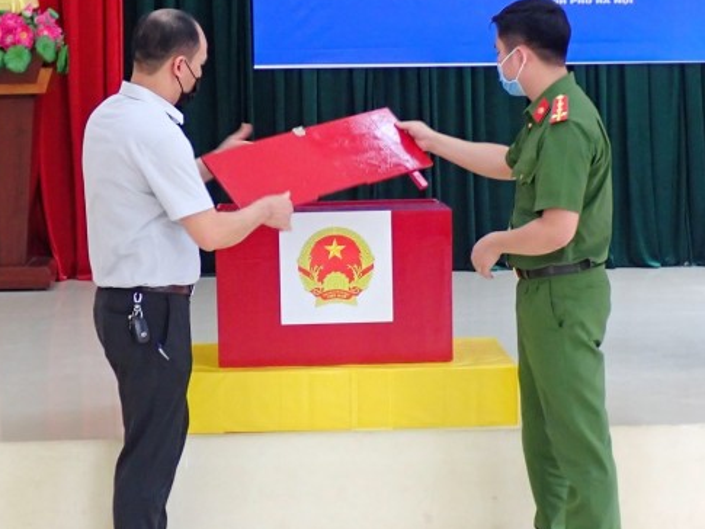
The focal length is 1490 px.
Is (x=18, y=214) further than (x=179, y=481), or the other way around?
(x=18, y=214)

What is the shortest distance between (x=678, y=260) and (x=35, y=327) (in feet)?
10.1

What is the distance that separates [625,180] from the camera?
687 centimetres

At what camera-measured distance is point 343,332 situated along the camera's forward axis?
11.4 feet

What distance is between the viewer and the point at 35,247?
6715 millimetres

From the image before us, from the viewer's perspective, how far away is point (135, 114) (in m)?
2.99

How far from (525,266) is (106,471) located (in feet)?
3.64

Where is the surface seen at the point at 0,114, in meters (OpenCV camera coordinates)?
(-1.45, -0.62, 6.13)

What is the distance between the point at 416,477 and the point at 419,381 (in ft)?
0.75

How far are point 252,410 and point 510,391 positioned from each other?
603mm

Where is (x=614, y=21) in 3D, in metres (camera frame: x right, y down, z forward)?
(1.16, -1.08, 6.56)

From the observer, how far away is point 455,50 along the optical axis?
653 cm

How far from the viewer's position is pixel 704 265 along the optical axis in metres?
6.84

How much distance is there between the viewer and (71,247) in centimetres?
662

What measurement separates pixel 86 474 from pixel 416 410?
2.55ft

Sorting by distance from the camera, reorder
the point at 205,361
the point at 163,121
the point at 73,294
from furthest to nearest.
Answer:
the point at 73,294 > the point at 205,361 > the point at 163,121

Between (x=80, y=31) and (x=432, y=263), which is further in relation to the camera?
(x=80, y=31)

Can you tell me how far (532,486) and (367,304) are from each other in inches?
22.2

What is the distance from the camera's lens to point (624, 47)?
21.6 ft

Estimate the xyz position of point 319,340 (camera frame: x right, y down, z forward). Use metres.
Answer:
(-0.08, 0.18, 3.48)

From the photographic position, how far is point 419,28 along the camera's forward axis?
6.52 metres

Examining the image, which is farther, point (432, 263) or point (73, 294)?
point (73, 294)

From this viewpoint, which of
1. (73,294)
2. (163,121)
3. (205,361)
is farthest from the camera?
(73,294)
